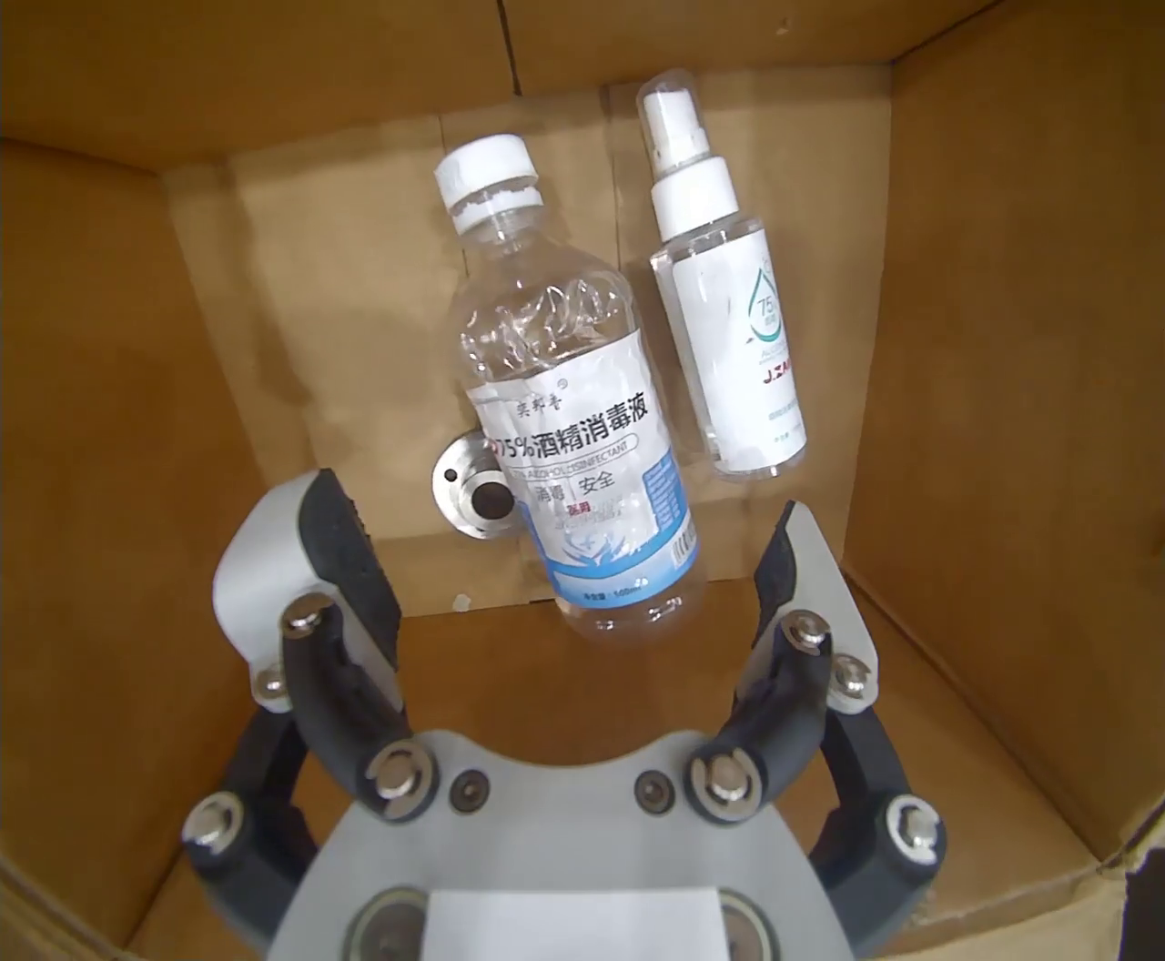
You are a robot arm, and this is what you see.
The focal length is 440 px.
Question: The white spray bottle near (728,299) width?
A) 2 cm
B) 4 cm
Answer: B) 4 cm

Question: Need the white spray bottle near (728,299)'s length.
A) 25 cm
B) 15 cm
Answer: B) 15 cm

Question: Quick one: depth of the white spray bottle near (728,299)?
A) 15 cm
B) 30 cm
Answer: A) 15 cm

